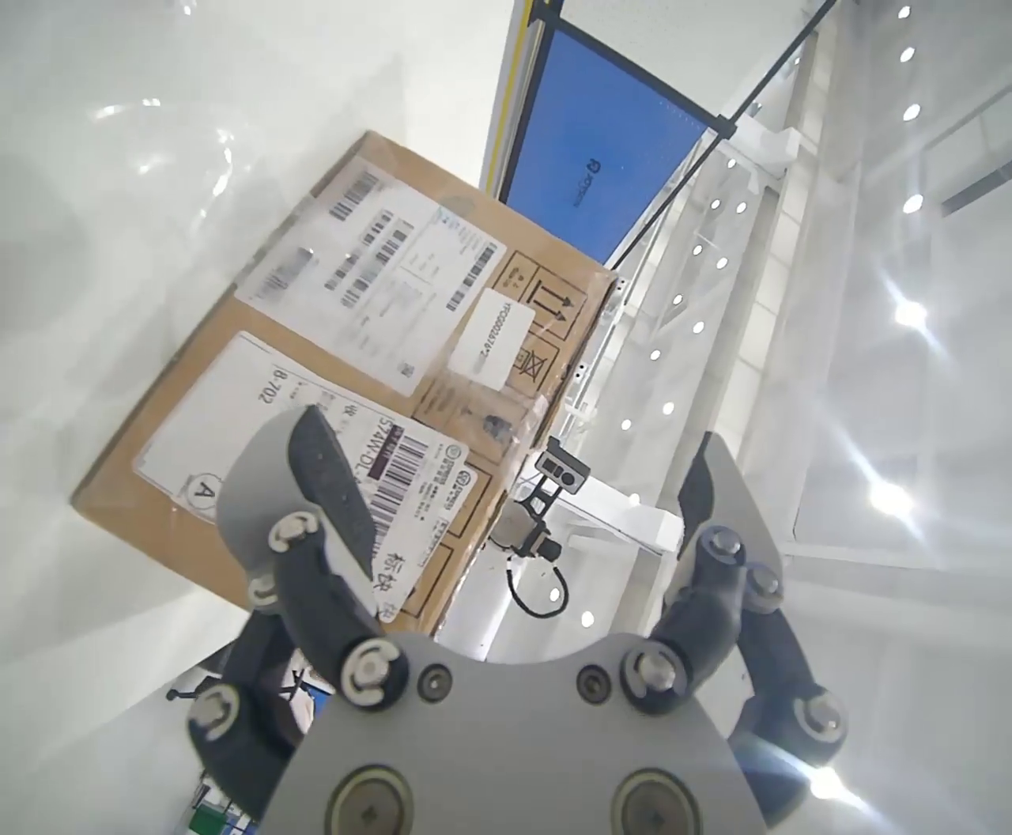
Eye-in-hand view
depth at the box: 0.185 m.
width of the white printed label at (490, 343) in scene: 0.030 m.
